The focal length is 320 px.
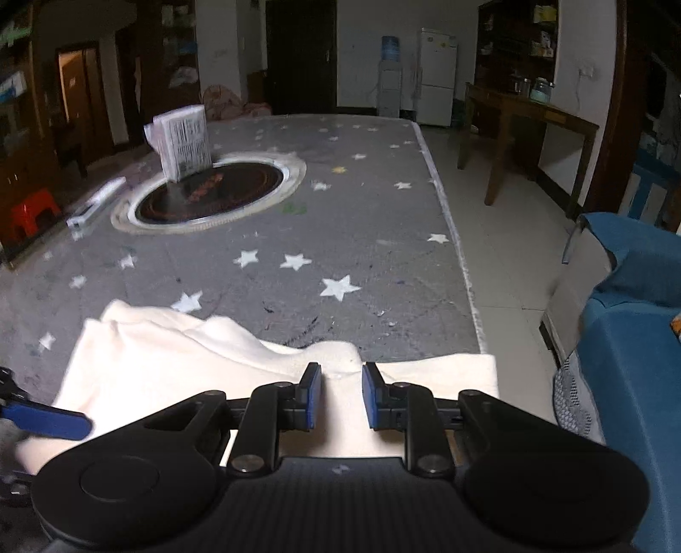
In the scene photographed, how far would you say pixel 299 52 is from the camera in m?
3.499

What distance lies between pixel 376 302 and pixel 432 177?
29.9cm

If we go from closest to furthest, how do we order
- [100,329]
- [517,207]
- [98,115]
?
[100,329] → [517,207] → [98,115]

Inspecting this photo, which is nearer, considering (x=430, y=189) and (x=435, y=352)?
(x=435, y=352)

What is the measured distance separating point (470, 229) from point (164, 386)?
1.769 metres

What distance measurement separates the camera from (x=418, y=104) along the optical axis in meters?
3.558

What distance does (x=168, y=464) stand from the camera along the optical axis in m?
0.049

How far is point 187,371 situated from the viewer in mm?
159

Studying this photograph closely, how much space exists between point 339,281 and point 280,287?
48mm

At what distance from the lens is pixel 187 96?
9.884 feet

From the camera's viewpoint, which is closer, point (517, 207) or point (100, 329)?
point (100, 329)

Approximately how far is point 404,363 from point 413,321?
58 millimetres

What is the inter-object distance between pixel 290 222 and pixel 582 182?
2330 mm

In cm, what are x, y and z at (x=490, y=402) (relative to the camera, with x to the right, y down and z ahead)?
(4.3, 3.1, 7.9)

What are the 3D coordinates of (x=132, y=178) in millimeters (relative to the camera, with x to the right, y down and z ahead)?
(-420, -236, 508)

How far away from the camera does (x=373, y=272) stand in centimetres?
26.4

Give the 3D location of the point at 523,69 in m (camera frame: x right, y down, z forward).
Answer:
(1.910, -2.344, 2.247)

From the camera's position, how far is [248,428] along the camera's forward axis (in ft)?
0.226

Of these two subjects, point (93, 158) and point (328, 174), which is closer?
point (328, 174)

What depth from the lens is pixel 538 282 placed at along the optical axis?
1.309m

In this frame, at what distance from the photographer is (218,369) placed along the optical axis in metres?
0.162

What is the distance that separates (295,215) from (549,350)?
1.119 metres

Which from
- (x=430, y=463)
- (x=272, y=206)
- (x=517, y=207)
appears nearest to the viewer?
(x=430, y=463)
